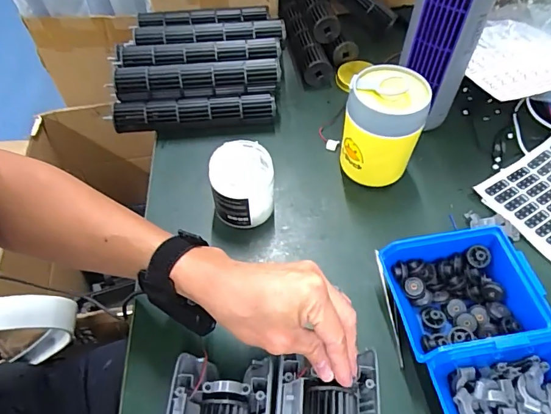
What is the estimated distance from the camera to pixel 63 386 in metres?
0.536

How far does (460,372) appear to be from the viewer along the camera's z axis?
1.302ft

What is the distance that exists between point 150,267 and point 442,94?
1.463ft

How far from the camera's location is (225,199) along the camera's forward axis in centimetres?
48.6

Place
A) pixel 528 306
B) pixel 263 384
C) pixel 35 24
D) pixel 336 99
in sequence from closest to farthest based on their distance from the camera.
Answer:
pixel 263 384 < pixel 528 306 < pixel 336 99 < pixel 35 24

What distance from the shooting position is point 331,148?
0.611m

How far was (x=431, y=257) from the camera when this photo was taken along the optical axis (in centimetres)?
46.3

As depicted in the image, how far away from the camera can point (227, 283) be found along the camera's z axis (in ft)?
1.138

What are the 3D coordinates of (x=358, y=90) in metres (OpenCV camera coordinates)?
(0.095, -0.133, 0.489)

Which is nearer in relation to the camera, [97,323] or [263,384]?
[263,384]

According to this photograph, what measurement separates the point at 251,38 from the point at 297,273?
1.407 ft

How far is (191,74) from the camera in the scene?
23.78 inches

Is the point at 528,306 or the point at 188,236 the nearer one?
the point at 188,236

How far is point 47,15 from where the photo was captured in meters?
1.218

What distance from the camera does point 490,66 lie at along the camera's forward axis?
23.48 inches

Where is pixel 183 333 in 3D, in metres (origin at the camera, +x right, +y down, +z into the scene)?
(-0.100, 0.136, 0.459)

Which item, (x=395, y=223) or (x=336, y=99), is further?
(x=336, y=99)

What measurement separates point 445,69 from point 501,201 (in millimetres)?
185

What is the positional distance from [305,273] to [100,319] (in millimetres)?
477

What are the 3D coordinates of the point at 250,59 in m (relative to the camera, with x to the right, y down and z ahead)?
(-0.035, -0.209, 0.604)

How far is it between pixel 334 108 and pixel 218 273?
1.286 feet

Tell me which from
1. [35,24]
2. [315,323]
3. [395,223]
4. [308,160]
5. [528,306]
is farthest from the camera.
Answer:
[35,24]

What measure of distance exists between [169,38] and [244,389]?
0.513m
